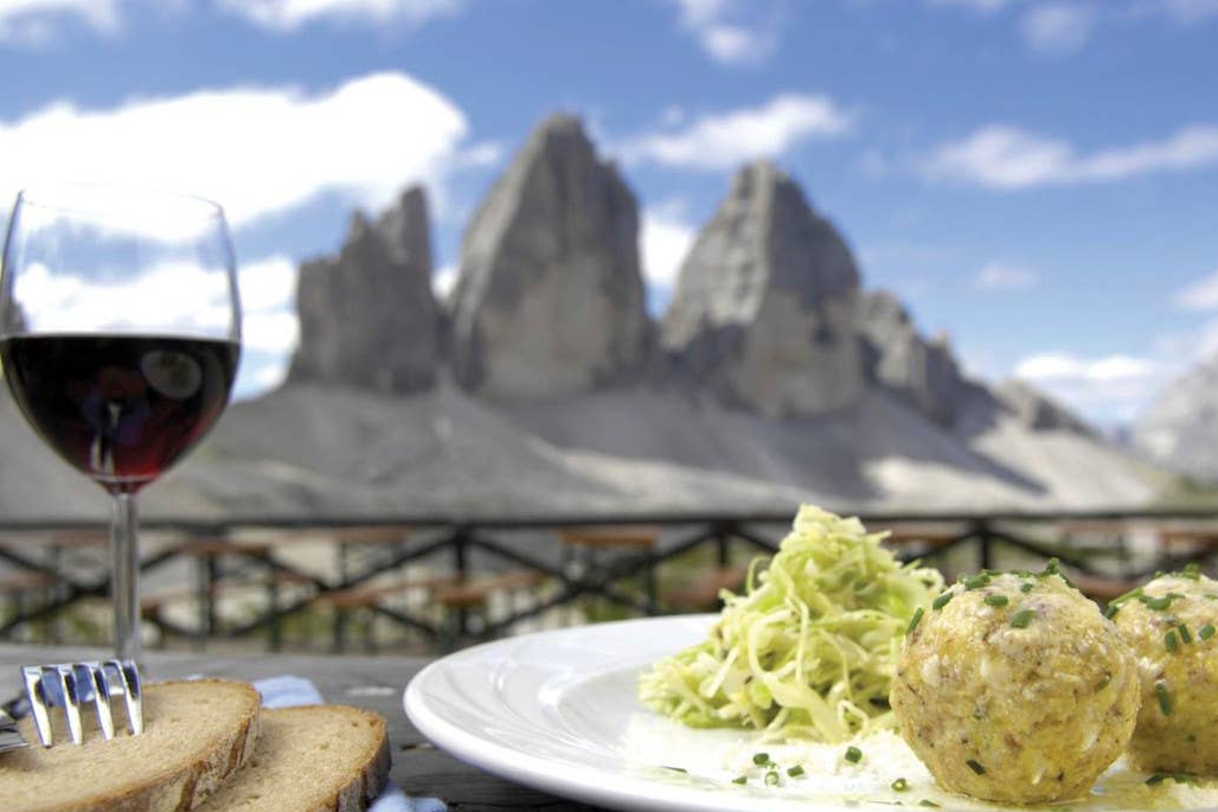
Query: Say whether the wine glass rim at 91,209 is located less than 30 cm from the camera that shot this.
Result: no
